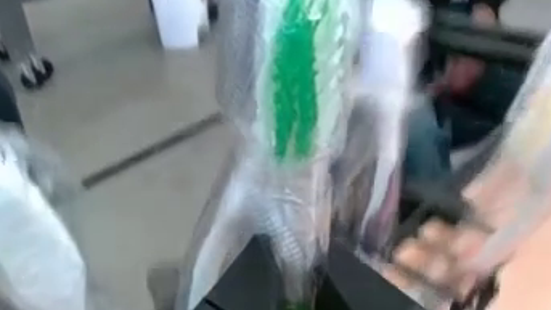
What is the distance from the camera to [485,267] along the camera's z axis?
1.067 feet

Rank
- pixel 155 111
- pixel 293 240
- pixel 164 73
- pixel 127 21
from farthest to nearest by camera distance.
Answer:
1. pixel 127 21
2. pixel 164 73
3. pixel 155 111
4. pixel 293 240

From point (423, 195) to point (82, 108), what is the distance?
2308mm

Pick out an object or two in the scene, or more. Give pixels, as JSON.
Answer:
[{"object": "wrapped green toothbrush", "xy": [291, 55]}]

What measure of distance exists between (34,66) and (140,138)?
3.077 ft

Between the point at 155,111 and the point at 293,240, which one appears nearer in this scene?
the point at 293,240

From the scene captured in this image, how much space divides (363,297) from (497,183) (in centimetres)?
35.5

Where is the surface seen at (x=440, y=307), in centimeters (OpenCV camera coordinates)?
(9.3, 8.7, 29.9)

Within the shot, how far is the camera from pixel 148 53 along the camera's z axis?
2982 millimetres

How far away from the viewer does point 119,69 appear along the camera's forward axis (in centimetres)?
280.3

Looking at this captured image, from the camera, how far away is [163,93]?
98.89 inches

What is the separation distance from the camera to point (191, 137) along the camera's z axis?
6.924 ft

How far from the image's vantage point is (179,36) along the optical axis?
299.8 centimetres

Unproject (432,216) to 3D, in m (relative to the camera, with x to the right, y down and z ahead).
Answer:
(0.109, 0.043, 0.369)

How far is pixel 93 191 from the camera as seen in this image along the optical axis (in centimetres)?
182.9

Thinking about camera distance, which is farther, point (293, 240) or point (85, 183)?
point (85, 183)

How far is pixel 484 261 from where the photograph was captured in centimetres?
33.0

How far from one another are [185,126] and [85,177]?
1.604ft
